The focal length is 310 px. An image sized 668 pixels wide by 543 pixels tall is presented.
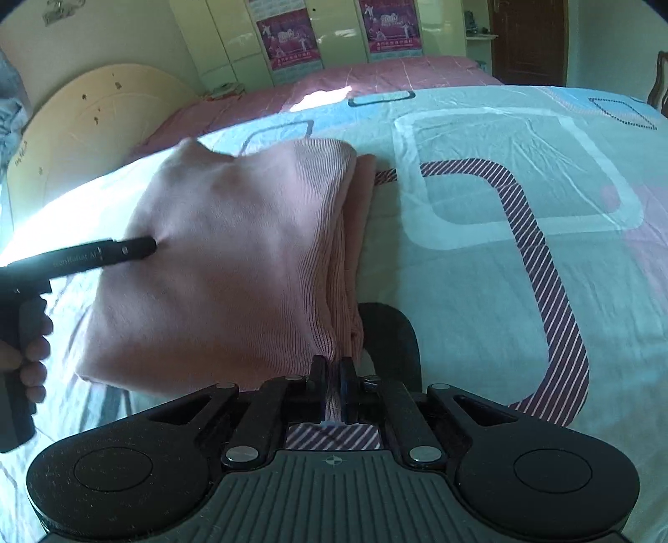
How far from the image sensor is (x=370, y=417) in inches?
3.61

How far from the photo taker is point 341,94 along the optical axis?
1121 millimetres

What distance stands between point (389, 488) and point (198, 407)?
0.057m

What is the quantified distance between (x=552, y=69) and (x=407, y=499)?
342.3 centimetres

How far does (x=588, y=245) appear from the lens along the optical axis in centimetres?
18.0

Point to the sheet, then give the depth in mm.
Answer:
(522, 251), 195 mm

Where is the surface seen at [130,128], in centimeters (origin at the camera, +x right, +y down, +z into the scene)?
(-115.4, -91.9, 133.3)

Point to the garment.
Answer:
[234, 259]

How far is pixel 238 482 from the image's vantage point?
47 mm

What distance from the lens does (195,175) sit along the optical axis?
0.286m

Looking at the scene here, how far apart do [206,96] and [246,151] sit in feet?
7.228

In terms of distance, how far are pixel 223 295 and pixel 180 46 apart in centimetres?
262.9

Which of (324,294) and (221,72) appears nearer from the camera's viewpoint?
(324,294)

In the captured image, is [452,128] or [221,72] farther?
[221,72]

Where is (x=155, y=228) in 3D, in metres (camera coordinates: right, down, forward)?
(-0.162, -0.055, 0.248)

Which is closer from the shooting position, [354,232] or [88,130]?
[354,232]

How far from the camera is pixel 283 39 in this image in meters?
1.730

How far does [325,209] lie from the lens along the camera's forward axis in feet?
0.641

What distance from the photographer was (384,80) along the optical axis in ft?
3.811
